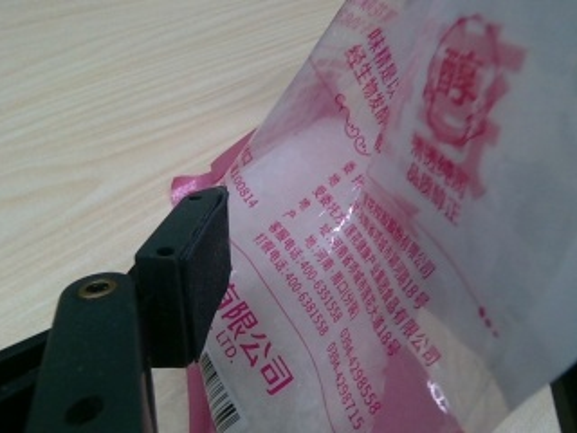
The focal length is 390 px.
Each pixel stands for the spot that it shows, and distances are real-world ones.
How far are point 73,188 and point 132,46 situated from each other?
13.9cm

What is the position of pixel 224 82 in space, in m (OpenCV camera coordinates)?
(-0.042, -0.090, 0.264)

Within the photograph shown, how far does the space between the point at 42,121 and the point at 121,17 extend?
0.431 ft

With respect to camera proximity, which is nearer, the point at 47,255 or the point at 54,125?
the point at 47,255

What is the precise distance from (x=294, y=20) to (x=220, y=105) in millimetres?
135

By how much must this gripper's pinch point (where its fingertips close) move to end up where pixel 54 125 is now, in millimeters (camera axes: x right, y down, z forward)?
(-146, -58, 112)

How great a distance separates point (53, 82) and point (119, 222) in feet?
0.415

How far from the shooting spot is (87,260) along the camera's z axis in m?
0.172

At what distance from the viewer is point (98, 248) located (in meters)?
0.177

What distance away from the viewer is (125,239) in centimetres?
18.0

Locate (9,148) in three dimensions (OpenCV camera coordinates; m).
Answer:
(-0.145, -0.035, 0.210)

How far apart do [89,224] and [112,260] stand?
25 mm

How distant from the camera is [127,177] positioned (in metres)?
0.204

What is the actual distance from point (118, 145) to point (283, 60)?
13.6cm

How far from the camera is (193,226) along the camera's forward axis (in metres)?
0.084

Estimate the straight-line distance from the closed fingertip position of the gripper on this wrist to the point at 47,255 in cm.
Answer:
13.3

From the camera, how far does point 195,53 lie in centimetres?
28.4

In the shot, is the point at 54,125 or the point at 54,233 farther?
the point at 54,125

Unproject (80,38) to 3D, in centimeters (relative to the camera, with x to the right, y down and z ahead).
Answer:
(-14.7, -12.6, 28.4)

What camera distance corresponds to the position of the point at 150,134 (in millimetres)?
226

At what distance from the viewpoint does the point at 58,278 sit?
0.544 ft

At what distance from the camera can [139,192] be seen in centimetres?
19.8

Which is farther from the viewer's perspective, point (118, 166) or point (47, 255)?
point (118, 166)
